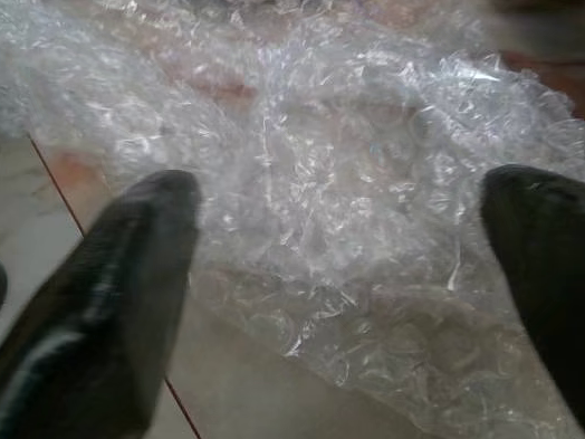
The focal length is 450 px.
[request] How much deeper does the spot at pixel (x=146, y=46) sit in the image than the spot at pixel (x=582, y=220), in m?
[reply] 0.092 meters.
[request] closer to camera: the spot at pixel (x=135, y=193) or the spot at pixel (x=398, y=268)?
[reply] The spot at pixel (x=135, y=193).
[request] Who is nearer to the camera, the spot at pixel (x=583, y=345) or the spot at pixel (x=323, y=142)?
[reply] The spot at pixel (x=583, y=345).
